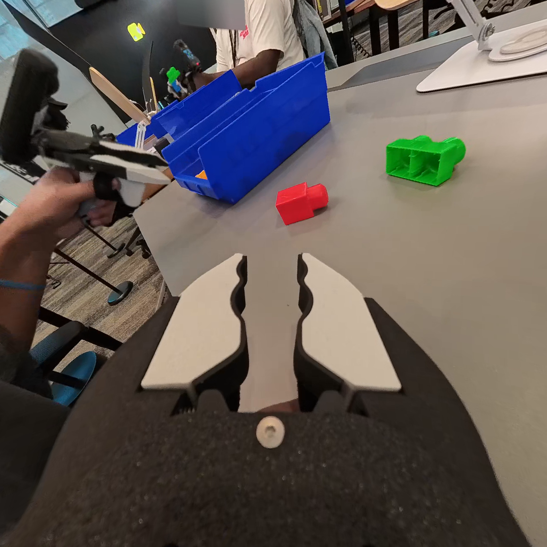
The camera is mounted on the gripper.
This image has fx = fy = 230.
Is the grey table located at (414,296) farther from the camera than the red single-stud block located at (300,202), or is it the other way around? red single-stud block
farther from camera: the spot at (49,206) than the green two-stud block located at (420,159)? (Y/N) Y.
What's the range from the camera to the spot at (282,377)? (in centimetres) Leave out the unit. 17.1
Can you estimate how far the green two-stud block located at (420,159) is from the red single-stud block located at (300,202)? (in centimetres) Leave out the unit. 12.6
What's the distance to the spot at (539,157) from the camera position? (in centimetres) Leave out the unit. 19.5
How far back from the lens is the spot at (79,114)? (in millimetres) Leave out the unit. 3463
